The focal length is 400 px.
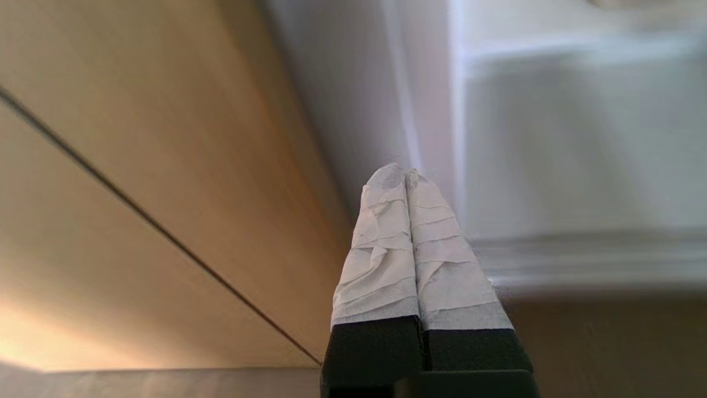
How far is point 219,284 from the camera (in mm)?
424

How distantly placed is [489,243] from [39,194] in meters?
0.728

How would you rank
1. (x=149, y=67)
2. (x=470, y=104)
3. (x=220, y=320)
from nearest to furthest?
(x=149, y=67)
(x=220, y=320)
(x=470, y=104)

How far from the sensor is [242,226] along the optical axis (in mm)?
330

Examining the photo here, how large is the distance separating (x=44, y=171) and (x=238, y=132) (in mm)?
153

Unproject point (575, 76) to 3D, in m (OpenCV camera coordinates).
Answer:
(0.571, -0.315, 1.021)

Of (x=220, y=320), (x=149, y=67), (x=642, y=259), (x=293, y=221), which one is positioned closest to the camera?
(x=149, y=67)

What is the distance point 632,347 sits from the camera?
723 millimetres

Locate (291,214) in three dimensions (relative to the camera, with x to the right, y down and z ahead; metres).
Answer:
(-0.048, 0.012, 0.314)

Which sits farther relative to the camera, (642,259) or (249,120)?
(642,259)

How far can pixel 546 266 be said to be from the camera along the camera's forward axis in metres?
0.766

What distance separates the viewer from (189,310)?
502 mm

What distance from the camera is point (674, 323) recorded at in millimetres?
729

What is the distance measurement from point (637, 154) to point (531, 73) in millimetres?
340

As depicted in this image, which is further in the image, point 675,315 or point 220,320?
point 675,315

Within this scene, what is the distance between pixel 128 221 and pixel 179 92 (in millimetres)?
160

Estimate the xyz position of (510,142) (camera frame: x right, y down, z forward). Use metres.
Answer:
(0.369, -0.132, 0.941)

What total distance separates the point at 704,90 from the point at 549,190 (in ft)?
1.530

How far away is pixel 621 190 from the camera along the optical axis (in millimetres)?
817

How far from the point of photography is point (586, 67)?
3.380ft

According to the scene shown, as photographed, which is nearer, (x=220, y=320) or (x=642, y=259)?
(x=220, y=320)

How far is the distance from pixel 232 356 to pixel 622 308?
0.727m

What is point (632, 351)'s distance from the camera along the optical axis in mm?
720
